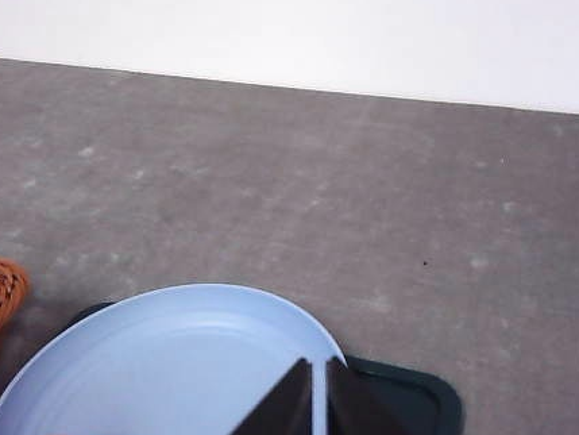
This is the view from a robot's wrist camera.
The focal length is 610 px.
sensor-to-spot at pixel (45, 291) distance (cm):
47.7
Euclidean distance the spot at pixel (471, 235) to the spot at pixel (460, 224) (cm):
1.6
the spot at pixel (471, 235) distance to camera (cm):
49.8
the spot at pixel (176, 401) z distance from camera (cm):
37.2
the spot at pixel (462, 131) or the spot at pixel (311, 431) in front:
spot at pixel (311, 431)
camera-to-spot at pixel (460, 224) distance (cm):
51.0
